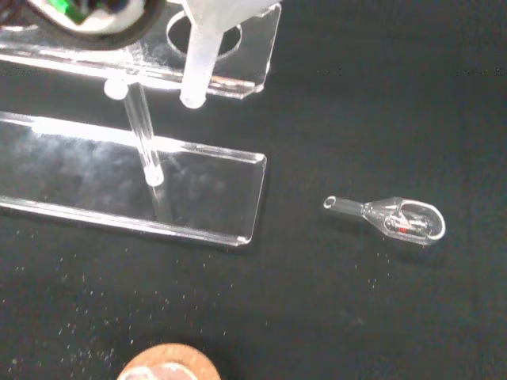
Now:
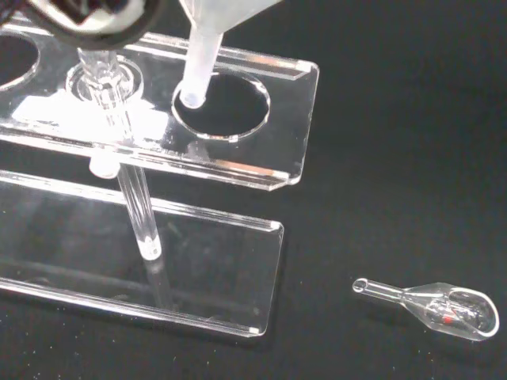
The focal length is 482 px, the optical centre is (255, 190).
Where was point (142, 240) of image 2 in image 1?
[147, 166]
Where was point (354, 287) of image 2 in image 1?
[325, 204]
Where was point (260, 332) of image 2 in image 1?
[246, 240]
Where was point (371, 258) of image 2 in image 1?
[340, 182]
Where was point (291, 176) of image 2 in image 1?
[256, 85]
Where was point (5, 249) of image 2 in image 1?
[33, 180]
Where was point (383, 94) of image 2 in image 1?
[355, 48]
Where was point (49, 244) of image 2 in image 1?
[69, 175]
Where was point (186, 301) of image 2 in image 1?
[185, 218]
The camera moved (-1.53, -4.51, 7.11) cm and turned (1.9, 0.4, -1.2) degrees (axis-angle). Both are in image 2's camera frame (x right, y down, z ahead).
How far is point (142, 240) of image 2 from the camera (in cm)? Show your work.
Match in image 1: (147, 166)
Lens distortion: small
Corrected for the turn = (147, 166) rotated by (-1.9, -0.4, 1.2) degrees = (144, 180)
Parallax in y = 180 - 240 = -60 px
Pixels from centre = 180 - 190 = -10 px
Depth = (focal length * move down - pixels from centre * move ahead) / parallax = (482 * (-4.51) - (-10) * 7.11) / (-60) = (-2173.82 - (-71.1)) / (-60) = -2102.72 / (-60) = 35.0 cm
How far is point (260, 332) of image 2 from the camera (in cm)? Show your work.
Match in image 1: (246, 240)
Lens distortion: small
Corrected for the turn = (246, 240) rotated by (-1.9, -0.4, 1.2) degrees = (241, 256)
Parallax in y = 256 - 332 = -76 px
Pixels from centre = 256 - 190 = 66 px
Depth = (focal length * move down - pixels from centre * move ahead) / parallax = (482 * (-4.51) - 66 * 7.11) / (-76) = (-2173.82 - 469.26) / (-76) = -2643.08 / (-76) = 34.8 cm
